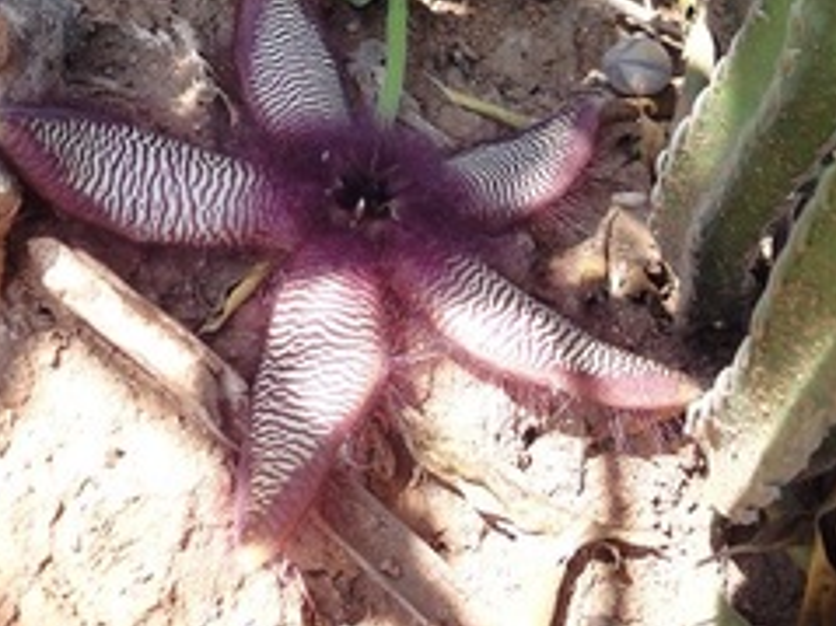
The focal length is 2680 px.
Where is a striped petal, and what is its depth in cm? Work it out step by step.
Position in the image: (309, 393)
Opposite edges: (257, 564), (341, 250)
Apparent span = √((341 - 257)² + (564 - 250)²) = 325 px
Real span ≈ 6.0 cm
Depth = focal length × real span / apparent span = 2680 × 6.0 / 325 = 49.5 cm
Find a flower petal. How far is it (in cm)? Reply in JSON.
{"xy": [141, 180], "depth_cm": 51.4}
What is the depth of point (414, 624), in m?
0.48
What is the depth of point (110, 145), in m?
0.52
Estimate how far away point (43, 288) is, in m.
0.51
